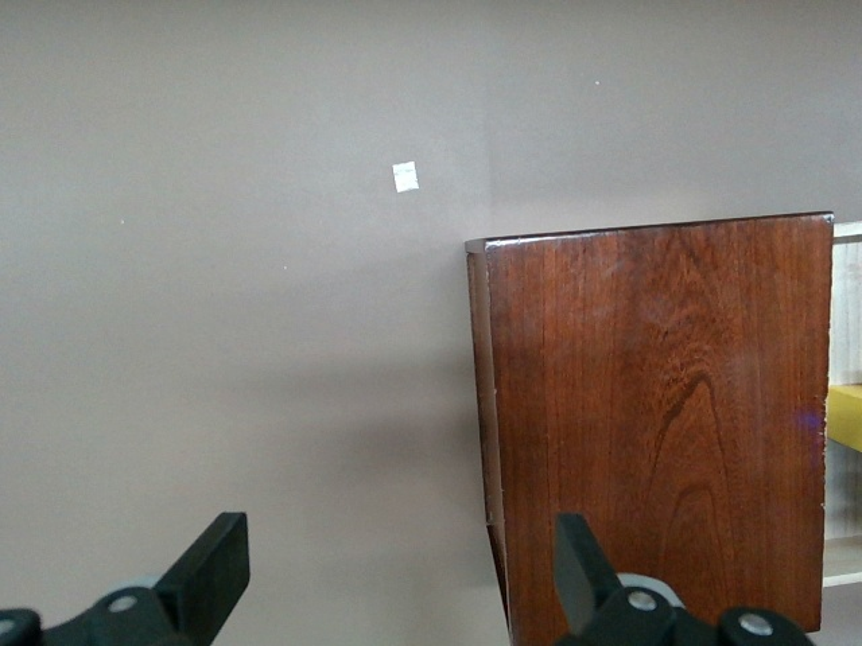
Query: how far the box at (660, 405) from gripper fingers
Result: Distance from the claw tips to the box at (660, 405) is estimated at 29.3 cm.
